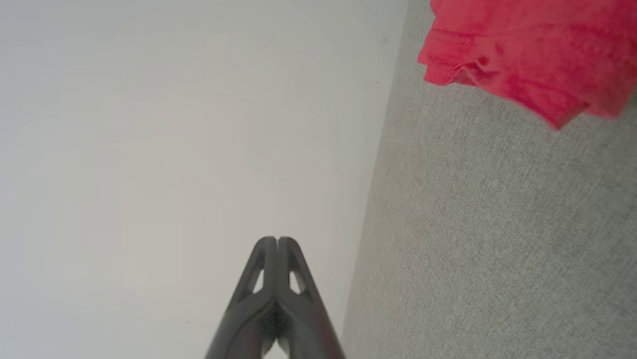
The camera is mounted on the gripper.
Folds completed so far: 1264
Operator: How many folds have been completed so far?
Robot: So far, 1264 folds have been completed.
Operator: How long would a straight line from the garment seen at (548, 12) to point (109, 321) be?
Robot: 0.889 metres
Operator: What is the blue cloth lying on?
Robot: The cloth is red, on a grey surface.
Operator: How far away from the viewer does the garment seen at (548, 12) sit?
Robot: 0.129 metres
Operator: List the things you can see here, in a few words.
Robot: Gripper, cloth, grey surface, white surface
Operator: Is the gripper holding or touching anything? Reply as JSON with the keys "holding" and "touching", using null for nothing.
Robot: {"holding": null, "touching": null}
